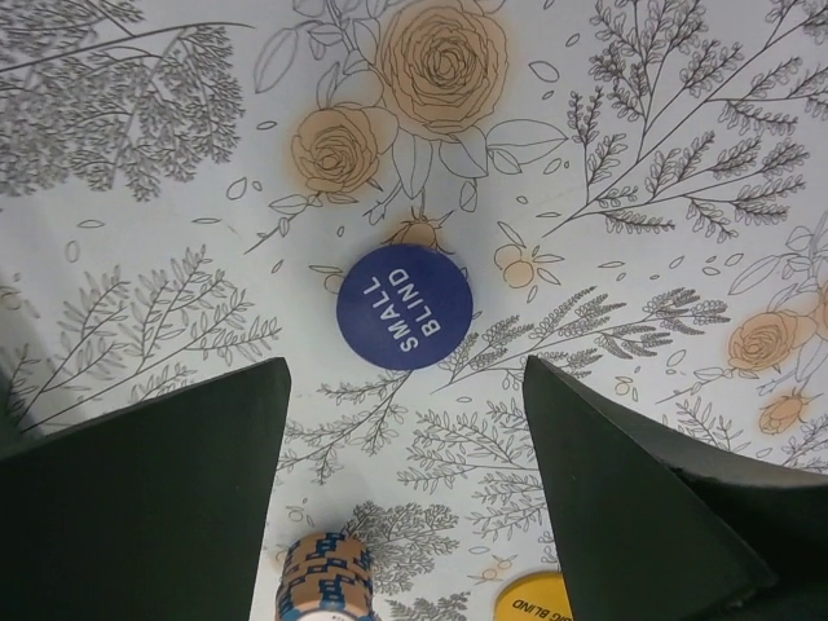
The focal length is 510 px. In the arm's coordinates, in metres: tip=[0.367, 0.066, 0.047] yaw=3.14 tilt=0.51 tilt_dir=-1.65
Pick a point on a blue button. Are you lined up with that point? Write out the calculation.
Blue button: at (404, 307)
Where the gripper would land: (400, 326)
Offset right in the picture ≈ 0.002 m
Offset up in the picture ≈ 0.008 m
Picture right, in the arm's axes = (cos(yaw), sin(yaw)) = (cos(3.14), sin(3.14)) = (-1.000, 0.002)
Picture up, in the arm's axes = (-sin(yaw), cos(yaw)) = (-0.002, -1.000)
Move = offset right × picture right + offset up × picture up = 0.002 × (-1.000, 0.002) + 0.008 × (-0.002, -1.000) = (-0.002, -0.008) m
New position = tip + move = (0.367, 0.066) + (-0.002, -0.008) = (0.365, 0.058) m
Length of the move = √((-0.002)² + (-0.008)²) = 0.008 m
Lined up (within 0.02 m)? 0.008 < 0.02, so yes
